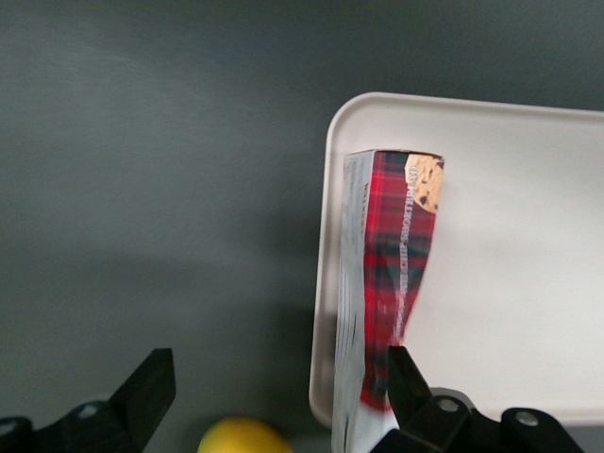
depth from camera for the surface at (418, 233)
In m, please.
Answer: 0.132 metres.
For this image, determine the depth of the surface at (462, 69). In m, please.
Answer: 0.243 metres.
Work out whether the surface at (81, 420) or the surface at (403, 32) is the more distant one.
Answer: The surface at (403, 32).
